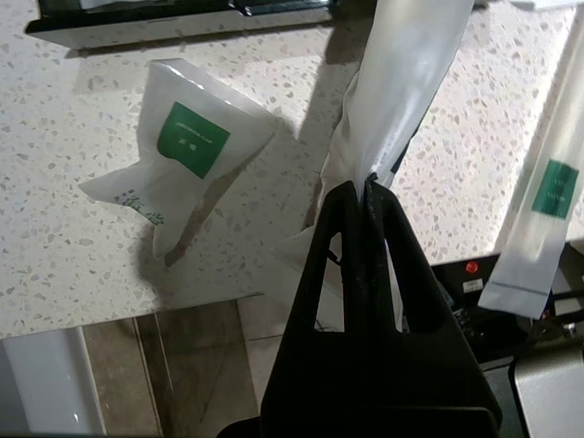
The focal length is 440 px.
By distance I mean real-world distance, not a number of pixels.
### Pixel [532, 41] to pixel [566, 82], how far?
about 2.8 centimetres

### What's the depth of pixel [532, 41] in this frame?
about 22.4 centimetres

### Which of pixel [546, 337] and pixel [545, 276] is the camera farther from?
pixel [546, 337]

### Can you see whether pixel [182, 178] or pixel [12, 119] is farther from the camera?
pixel [12, 119]

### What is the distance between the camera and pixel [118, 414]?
about 61.4 centimetres

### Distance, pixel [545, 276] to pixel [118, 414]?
about 58.3 centimetres

